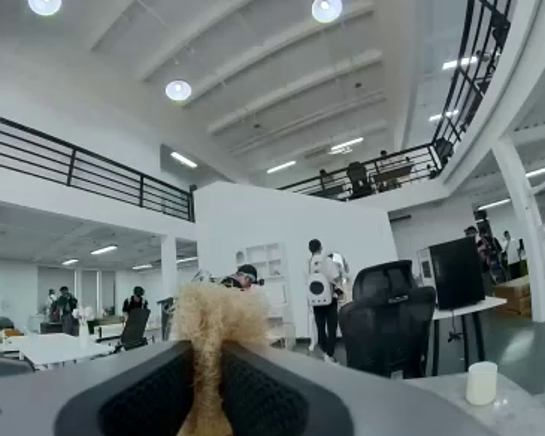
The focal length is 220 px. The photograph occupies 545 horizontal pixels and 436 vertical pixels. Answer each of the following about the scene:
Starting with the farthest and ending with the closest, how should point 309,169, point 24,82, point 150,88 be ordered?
1. point 309,169
2. point 150,88
3. point 24,82

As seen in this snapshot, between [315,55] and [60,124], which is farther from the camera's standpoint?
[315,55]

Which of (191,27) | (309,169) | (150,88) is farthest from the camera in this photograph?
(309,169)

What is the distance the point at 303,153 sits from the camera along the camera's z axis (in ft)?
22.810

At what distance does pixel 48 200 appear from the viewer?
212.9 cm

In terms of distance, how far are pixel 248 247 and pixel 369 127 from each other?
5151 mm

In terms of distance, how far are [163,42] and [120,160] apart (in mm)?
2626

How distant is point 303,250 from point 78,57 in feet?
19.034

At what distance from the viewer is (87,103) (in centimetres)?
303.4

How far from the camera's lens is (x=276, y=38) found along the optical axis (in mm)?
4183

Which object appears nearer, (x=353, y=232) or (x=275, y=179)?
(x=353, y=232)

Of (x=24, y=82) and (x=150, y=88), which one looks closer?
(x=24, y=82)

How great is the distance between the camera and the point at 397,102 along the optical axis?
5205 millimetres

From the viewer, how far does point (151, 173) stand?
165.87 inches

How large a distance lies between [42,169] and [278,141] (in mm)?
6005

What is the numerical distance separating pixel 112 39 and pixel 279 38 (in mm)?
3416

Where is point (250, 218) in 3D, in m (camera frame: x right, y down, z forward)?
(-0.430, 0.012, 4.425)

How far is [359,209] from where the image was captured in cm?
397.8

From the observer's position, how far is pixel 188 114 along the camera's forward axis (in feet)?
18.041

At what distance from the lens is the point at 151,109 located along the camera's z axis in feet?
14.571

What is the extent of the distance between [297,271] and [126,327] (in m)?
2.867

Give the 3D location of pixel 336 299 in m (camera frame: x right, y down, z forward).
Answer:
(0.995, 1.193, 3.333)

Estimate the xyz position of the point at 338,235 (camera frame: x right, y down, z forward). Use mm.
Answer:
(1130, 285, 3947)
